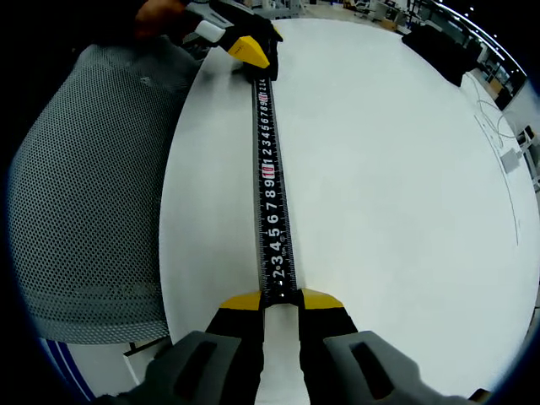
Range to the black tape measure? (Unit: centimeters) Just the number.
11.9
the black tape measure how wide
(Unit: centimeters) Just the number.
2.2
